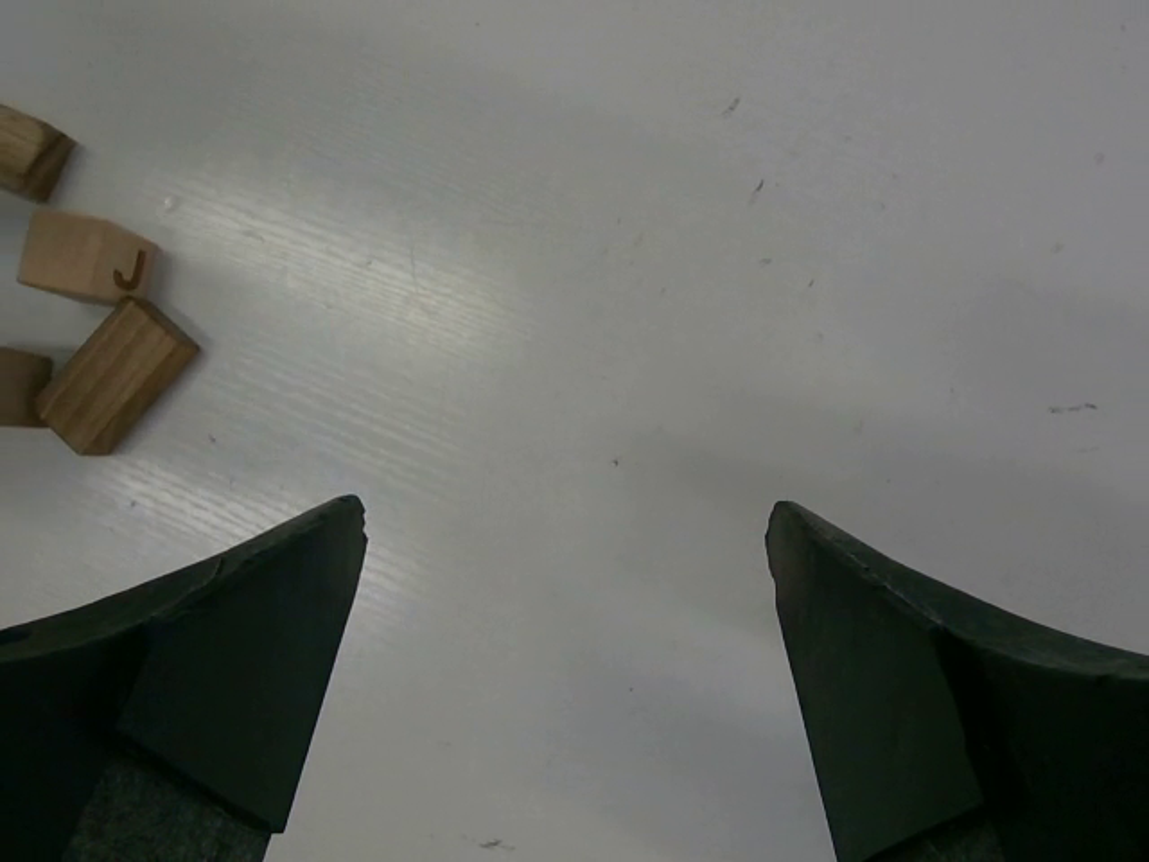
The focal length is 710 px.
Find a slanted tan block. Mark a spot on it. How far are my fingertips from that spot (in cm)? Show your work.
Where the fingertips would meet: at (563, 515), depth ≈ 14.9 cm
Slanted tan block: at (26, 372), depth ≈ 27.3 cm
Ahead = object depth - fingertip depth = 27.3 - 14.9 = 12.4 cm
Right of the fingertips ≈ -21.5 cm
Down from the fingertips ≈ -4.0 cm
Total distance = √(ahead² + right² + down²) = √(12.4² + (-21.5)² + (-4.0)²) = 25.1 cm
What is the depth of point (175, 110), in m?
0.292
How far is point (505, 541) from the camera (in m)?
0.278
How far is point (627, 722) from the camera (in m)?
0.273
